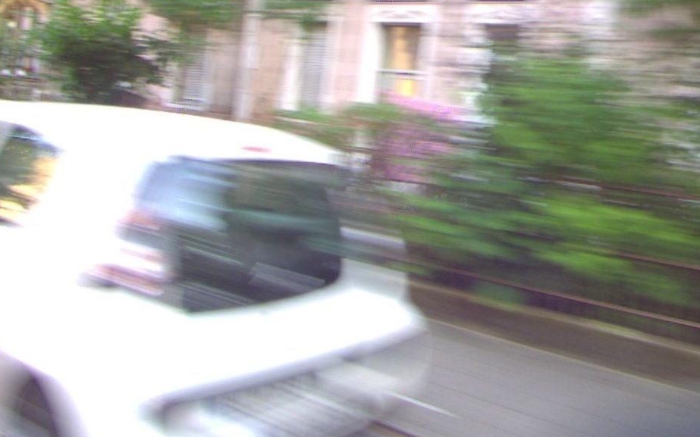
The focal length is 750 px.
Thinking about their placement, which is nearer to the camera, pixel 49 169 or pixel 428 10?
pixel 49 169

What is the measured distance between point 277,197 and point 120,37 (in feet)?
48.4

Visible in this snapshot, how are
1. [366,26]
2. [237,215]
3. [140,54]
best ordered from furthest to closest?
1. [140,54]
2. [366,26]
3. [237,215]

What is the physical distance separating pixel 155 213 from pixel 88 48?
14177mm

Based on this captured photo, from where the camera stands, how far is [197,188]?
292 centimetres

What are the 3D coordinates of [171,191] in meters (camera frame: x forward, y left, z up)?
(3.04, 0.66, 0.11)

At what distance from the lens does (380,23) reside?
14189 millimetres

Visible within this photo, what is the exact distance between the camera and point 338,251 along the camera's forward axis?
3.55 meters

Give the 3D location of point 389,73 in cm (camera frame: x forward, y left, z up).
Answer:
(1429, -75, 266)

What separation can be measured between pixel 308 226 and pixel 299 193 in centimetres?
47

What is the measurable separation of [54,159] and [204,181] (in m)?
0.56

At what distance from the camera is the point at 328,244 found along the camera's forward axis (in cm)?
351

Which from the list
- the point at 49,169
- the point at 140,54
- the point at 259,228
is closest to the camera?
the point at 49,169

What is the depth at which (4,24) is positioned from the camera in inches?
941

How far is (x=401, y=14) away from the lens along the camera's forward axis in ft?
45.2

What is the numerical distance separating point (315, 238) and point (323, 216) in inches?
4.2

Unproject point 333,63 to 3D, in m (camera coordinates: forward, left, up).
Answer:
(14.93, 0.31, 2.94)

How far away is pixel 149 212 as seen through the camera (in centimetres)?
280

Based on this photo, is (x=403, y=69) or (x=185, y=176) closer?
(x=185, y=176)

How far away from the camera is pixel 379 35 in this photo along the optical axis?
47.3 feet

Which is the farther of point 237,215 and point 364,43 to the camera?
point 364,43

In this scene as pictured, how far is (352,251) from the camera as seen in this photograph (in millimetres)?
3523

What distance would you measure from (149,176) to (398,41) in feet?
39.6
